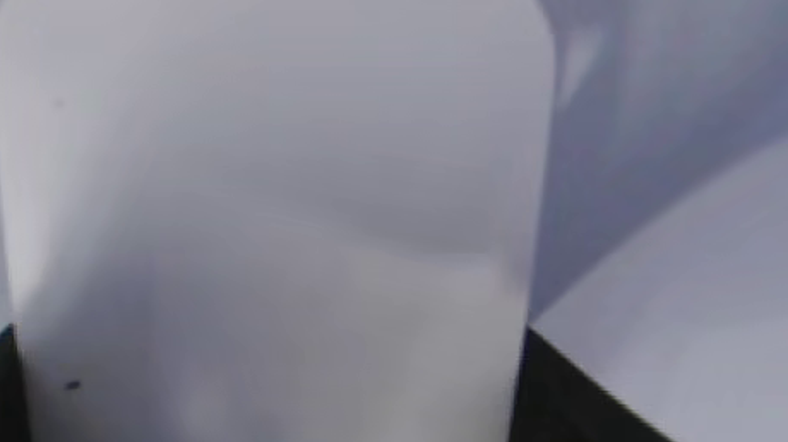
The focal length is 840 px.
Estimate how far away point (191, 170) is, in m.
0.097
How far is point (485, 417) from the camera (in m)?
0.106
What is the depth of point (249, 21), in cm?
9.0
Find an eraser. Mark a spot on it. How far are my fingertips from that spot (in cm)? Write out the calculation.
Where the fingertips would meet: at (265, 371), depth ≈ 12.1 cm
Eraser: at (271, 244), depth ≈ 10.0 cm
Forward = object depth - fingertip depth = 10.0 - 12.1 = -2.1 cm
Right of the fingertips ≈ 0.1 cm
Down from the fingertips ≈ -2.0 cm
Total distance = √(forward² + right² + down²) = √((-2.1)² + 0.1² + (-2.0)²) = 2.9 cm
